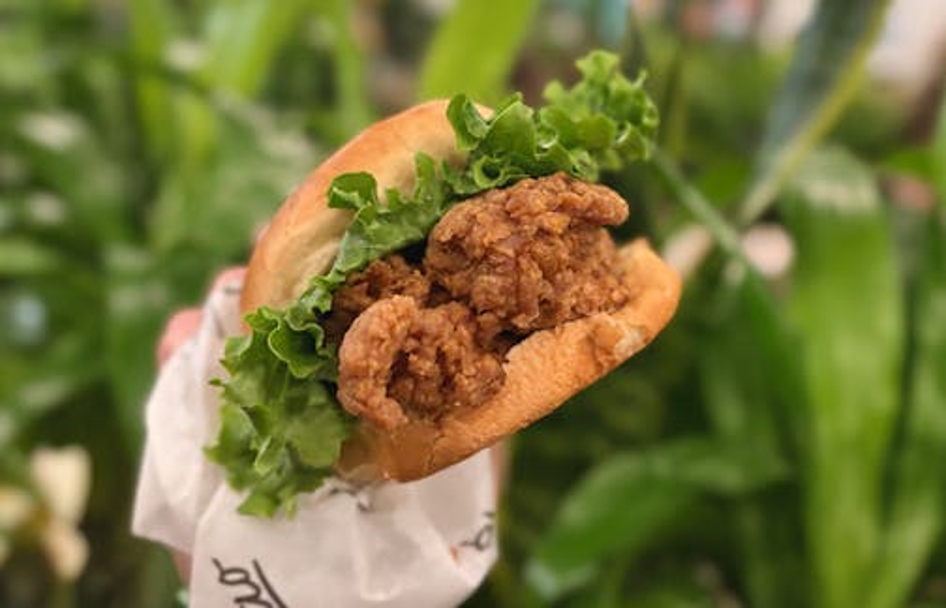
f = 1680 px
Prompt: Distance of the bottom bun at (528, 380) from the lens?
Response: 422 mm

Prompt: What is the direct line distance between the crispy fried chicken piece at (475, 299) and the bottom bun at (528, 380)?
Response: 24 mm

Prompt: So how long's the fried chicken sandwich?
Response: 142 mm

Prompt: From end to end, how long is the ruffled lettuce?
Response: 146 mm

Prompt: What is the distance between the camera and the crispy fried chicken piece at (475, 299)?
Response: 421 mm

